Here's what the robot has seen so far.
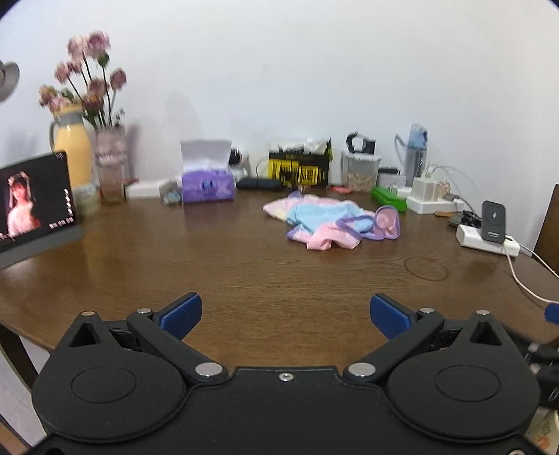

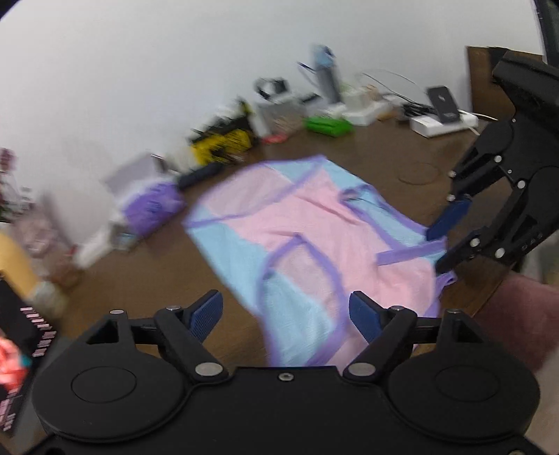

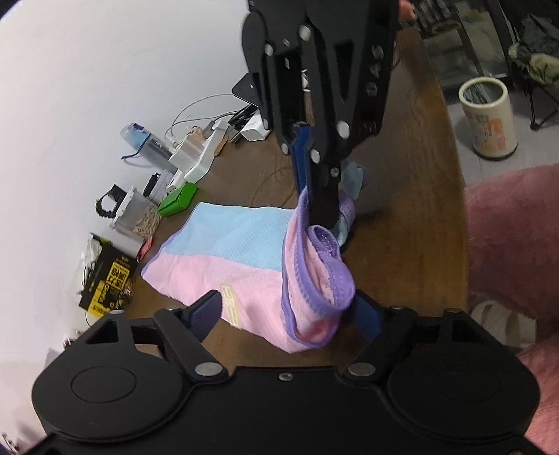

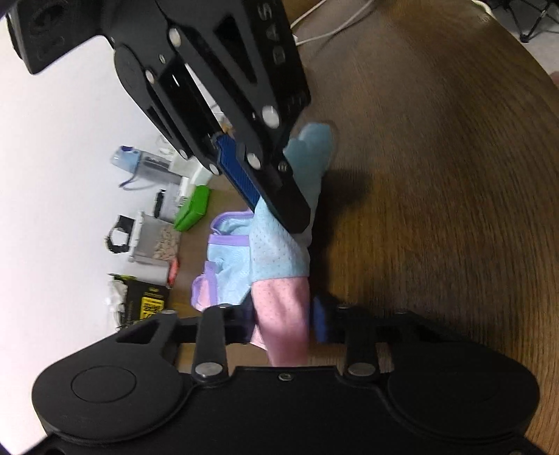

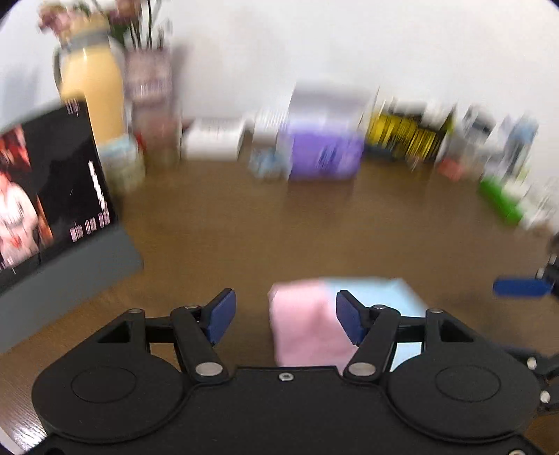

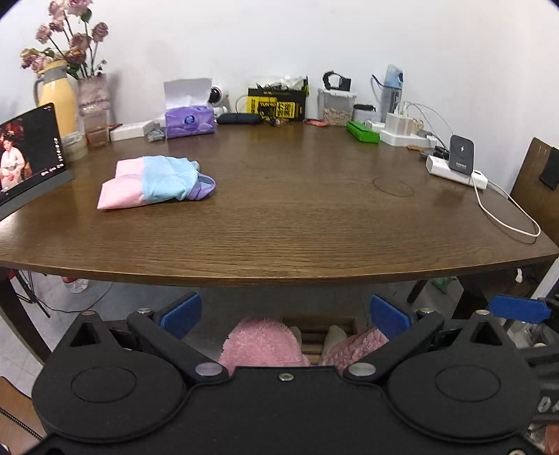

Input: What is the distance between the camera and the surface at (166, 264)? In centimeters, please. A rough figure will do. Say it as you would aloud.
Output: twenty-four centimetres
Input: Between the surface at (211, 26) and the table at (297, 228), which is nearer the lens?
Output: the table at (297, 228)
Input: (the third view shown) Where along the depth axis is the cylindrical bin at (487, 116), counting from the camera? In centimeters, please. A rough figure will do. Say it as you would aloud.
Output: sixty-seven centimetres
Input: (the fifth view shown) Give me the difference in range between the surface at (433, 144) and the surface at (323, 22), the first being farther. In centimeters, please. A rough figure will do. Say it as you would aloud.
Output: nine centimetres
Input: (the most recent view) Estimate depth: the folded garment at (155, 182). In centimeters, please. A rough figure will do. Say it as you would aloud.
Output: thirty-two centimetres
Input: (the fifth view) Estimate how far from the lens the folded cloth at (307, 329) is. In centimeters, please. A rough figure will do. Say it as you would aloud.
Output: twenty-one centimetres
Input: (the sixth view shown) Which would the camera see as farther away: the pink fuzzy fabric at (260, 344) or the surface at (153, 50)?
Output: the surface at (153, 50)
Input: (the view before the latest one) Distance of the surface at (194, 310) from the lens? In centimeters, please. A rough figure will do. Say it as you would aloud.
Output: eleven centimetres
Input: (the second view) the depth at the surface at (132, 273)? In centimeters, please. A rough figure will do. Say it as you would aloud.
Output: forty-two centimetres
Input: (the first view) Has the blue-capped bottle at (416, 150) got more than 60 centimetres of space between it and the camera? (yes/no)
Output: yes
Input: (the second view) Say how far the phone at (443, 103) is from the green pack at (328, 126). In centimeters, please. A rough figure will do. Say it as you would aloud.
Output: thirty centimetres
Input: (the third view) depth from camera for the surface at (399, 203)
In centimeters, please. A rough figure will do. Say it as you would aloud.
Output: seventeen centimetres
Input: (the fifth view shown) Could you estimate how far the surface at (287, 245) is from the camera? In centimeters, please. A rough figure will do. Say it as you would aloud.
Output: thirty-four centimetres
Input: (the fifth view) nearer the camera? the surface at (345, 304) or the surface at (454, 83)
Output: the surface at (345, 304)
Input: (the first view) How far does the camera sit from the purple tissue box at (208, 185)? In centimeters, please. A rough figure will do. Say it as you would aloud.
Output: sixty-five centimetres
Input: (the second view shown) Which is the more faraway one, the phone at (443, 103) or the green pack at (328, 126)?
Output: the green pack
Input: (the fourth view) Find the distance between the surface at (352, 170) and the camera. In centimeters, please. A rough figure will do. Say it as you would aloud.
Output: seventeen centimetres
